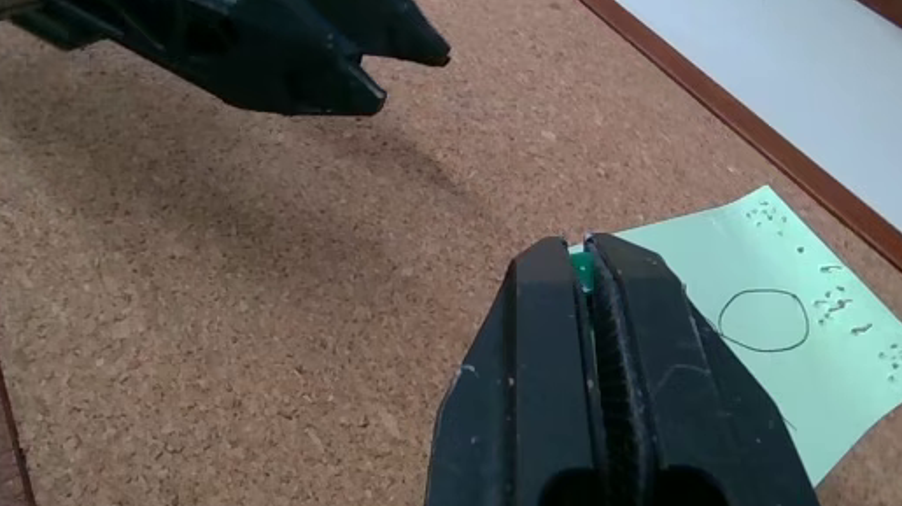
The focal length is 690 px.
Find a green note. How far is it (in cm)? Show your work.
Position in the image: (834, 358)
Edges: (709, 210), (875, 421)
Apparent size = √((875 − 709)² + (421 − 210)²) = 268 px
Real size ≈ 8.5 cm
Distance from the camera = focal length × real size ÷ apparent size = 690 × 8.5 ÷ 268 = 21.9 cm
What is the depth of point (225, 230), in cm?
19.7
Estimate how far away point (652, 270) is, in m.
0.081
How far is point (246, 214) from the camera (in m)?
0.203
